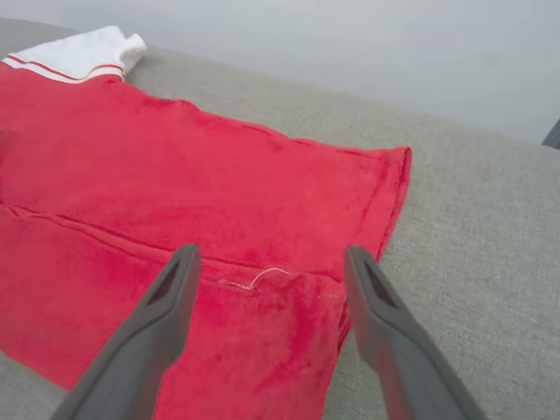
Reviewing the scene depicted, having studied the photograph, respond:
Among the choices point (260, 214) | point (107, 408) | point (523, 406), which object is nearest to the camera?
point (107, 408)

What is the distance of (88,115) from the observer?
31.4 centimetres

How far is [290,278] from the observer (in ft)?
0.711

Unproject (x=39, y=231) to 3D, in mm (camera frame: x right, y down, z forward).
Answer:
(-161, 15, 240)

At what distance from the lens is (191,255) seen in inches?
3.88

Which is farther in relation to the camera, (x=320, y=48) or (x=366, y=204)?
(x=320, y=48)

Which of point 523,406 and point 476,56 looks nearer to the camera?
point 523,406

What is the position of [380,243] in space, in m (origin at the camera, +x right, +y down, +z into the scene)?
(0.063, 0.021, 0.234)

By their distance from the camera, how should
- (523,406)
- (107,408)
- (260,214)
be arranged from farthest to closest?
(260,214) > (523,406) > (107,408)

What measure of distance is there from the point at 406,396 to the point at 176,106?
0.948ft

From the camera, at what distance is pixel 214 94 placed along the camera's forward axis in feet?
1.117

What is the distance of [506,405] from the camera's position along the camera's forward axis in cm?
18.9

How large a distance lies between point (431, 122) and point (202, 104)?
0.201m

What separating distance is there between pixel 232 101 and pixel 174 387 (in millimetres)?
237

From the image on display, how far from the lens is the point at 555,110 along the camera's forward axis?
0.441 m

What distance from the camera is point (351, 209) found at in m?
0.249

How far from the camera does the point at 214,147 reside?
0.936ft

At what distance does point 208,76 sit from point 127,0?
1.157 feet

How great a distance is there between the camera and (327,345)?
19.7cm

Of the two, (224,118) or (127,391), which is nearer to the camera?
(127,391)

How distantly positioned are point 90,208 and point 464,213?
0.259 m

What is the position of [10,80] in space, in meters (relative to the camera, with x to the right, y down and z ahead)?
(-0.264, -0.127, 0.339)

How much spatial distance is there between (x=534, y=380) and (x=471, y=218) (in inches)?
3.91
